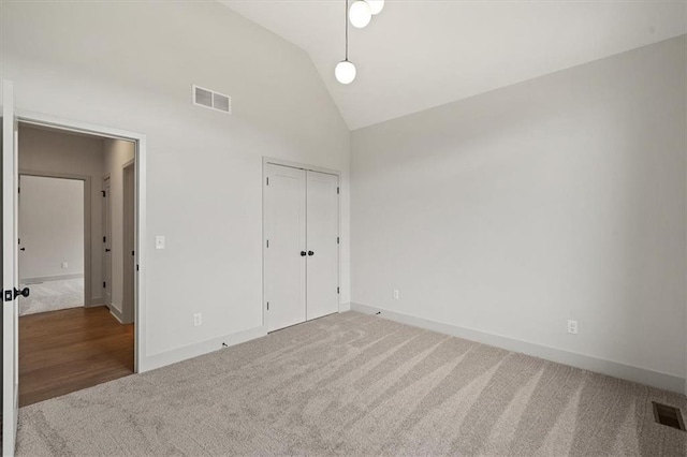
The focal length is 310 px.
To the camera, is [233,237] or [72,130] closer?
[72,130]

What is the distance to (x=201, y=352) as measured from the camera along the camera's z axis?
3289 mm

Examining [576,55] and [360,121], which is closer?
[576,55]

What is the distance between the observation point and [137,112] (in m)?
2.89

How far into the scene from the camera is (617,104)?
2.79 m

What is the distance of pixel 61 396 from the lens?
250cm

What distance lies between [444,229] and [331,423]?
2610mm

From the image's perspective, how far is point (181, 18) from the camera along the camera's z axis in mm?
3129

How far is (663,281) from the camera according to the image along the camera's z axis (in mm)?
2602

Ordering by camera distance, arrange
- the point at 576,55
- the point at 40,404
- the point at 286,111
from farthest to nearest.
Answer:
the point at 286,111 > the point at 576,55 > the point at 40,404

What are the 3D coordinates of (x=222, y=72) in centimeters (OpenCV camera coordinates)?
(-133, -172, 346)

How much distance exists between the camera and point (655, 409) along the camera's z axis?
2309 mm

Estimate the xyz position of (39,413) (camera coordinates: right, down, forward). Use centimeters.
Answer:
(-220, 134, 227)

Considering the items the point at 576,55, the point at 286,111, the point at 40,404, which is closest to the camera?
the point at 40,404

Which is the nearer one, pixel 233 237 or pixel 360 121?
pixel 233 237

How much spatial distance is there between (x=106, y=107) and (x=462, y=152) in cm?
364

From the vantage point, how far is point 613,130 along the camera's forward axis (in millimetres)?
2812

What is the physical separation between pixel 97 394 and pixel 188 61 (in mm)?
3136

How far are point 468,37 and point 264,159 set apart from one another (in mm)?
2581

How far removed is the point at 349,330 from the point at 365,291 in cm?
96

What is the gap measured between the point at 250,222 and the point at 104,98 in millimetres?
1757

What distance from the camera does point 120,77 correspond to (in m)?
2.78

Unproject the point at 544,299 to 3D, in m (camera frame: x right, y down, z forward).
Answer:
(2.05, 0.73, 3.20)
